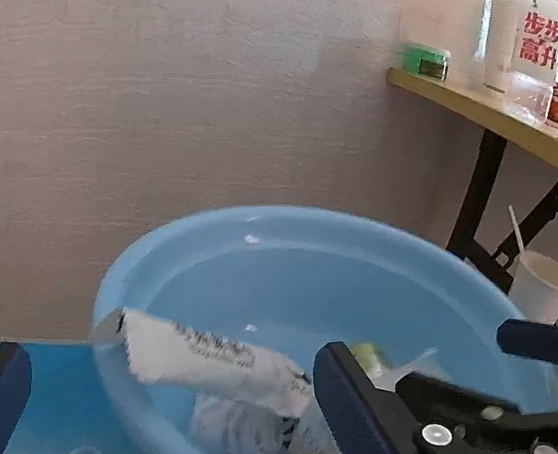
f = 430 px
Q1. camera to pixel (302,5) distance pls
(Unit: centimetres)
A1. about 56.8 cm

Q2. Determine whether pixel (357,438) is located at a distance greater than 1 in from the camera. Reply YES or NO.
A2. YES

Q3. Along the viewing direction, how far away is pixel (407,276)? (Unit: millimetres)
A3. about 316 mm

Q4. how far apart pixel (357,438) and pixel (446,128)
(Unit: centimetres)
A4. about 74.2 cm

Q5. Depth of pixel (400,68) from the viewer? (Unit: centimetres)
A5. about 65.2 cm

